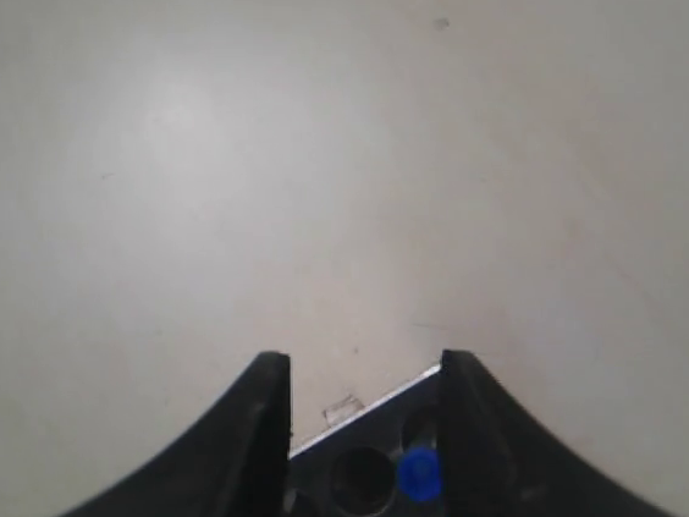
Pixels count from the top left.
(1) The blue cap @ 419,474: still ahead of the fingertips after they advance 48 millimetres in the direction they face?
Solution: no
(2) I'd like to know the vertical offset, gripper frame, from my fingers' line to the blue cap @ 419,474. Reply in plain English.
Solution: Looks like 39 millimetres down.
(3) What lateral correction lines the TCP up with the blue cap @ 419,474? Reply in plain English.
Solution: It comes to 14 millimetres right.
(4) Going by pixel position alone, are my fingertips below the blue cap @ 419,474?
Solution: No.
